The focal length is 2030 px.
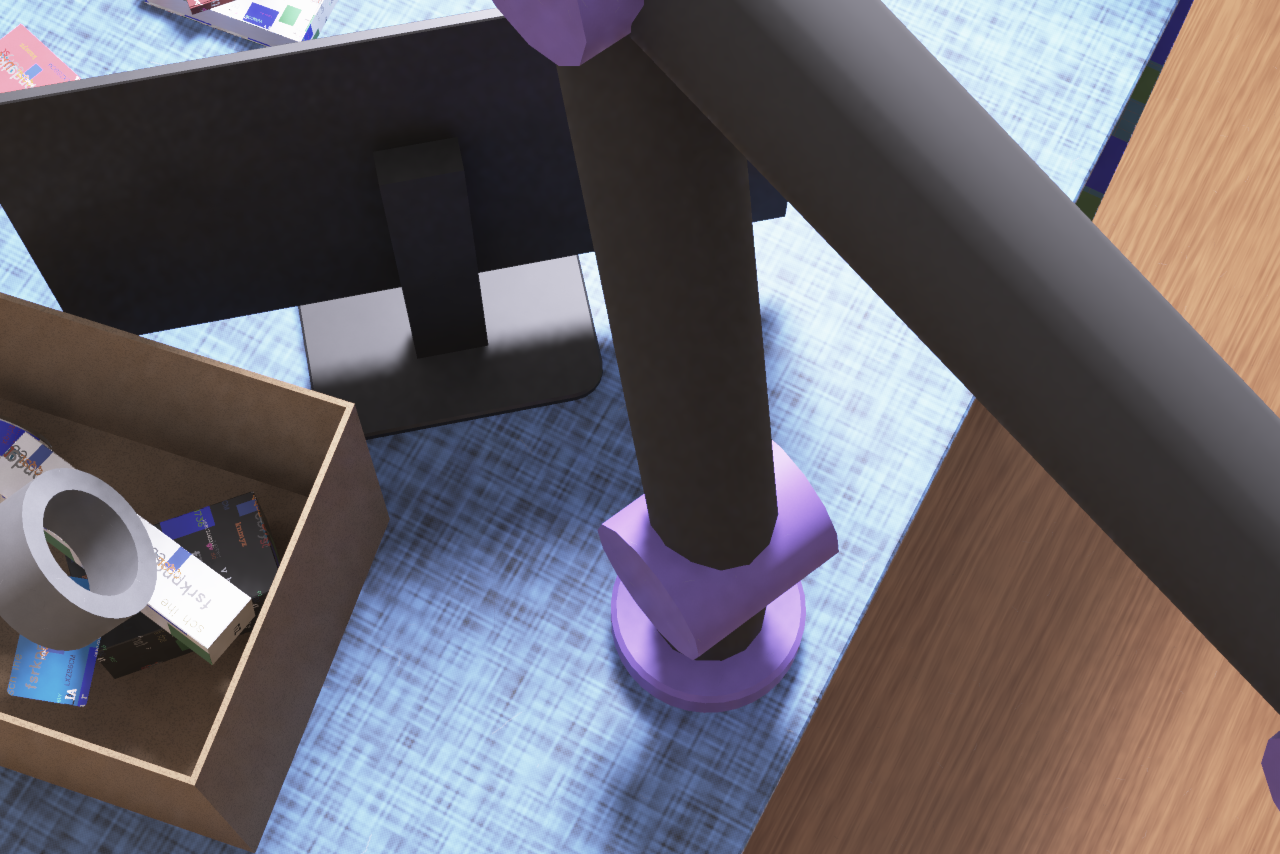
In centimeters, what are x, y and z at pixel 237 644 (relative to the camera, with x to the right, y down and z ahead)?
(-29.0, 15.7, 146.6)

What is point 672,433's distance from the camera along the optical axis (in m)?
1.121

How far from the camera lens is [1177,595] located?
2.677 feet

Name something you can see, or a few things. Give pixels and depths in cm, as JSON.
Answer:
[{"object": "monitor", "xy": [332, 211], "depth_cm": 136.7}]

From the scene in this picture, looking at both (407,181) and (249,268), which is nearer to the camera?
(407,181)

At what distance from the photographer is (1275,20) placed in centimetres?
264.1

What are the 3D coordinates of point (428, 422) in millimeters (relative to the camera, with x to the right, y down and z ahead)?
(-159, -3, 1526)

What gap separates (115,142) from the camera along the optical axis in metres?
1.235

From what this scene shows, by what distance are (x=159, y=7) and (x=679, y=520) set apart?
2.425ft

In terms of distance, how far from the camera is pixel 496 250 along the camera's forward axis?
1.468 m

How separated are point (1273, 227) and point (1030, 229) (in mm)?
1861

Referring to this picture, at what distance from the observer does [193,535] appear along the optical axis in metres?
1.427

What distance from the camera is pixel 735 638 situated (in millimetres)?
1393

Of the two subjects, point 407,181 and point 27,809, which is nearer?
point 407,181

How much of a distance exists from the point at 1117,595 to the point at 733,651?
104.0 centimetres

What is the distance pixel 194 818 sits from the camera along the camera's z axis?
4.423 ft

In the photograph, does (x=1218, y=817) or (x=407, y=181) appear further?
(x=1218, y=817)

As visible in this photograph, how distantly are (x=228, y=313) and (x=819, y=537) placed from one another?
0.475m
